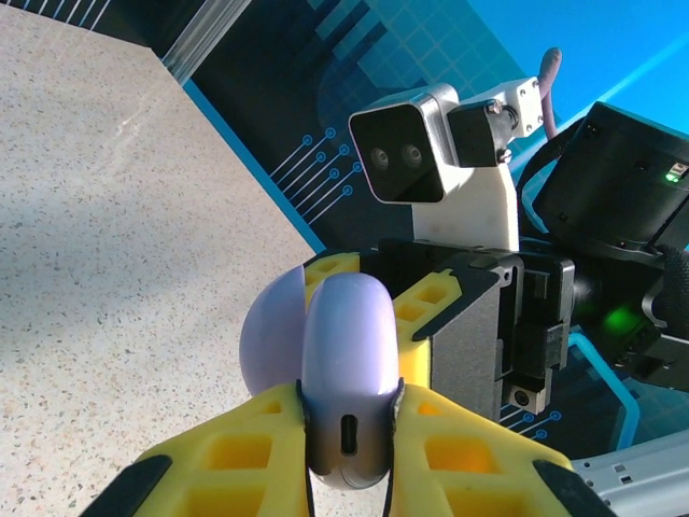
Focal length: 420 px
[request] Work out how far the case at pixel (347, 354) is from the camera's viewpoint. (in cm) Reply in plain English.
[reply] The range from the camera to the case at pixel (347, 354) is 8.2 cm.
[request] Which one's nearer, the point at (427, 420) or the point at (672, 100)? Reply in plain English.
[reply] When the point at (427, 420) and the point at (672, 100) are compared by distance to the camera, the closer is the point at (427, 420).
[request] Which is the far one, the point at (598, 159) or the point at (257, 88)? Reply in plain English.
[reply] Looking at the point at (598, 159) and the point at (257, 88), the one further back is the point at (257, 88).
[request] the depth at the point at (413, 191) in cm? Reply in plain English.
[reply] The estimated depth of the point at (413, 191) from the camera is 17.7 cm.
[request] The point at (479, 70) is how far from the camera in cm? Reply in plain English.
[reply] The depth of the point at (479, 70) is 61.5 cm.
